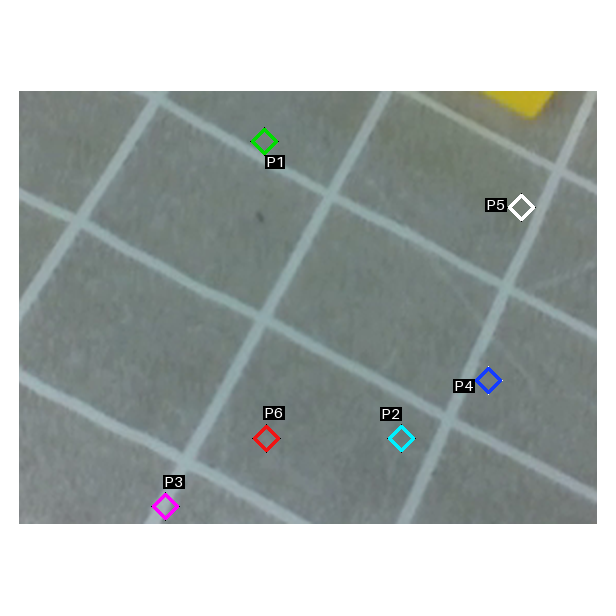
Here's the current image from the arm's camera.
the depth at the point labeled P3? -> 26.9 centimeters
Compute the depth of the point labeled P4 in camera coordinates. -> 30.0 centimeters
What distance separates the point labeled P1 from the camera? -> 31.3 centimeters
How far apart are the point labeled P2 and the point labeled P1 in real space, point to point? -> 8.2 centimeters
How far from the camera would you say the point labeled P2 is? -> 28.9 centimeters
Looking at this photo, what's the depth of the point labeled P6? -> 28.1 centimeters
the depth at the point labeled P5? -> 32.3 centimeters
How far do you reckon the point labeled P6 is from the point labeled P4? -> 5.7 centimeters
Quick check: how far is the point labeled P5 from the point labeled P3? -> 12.2 centimeters
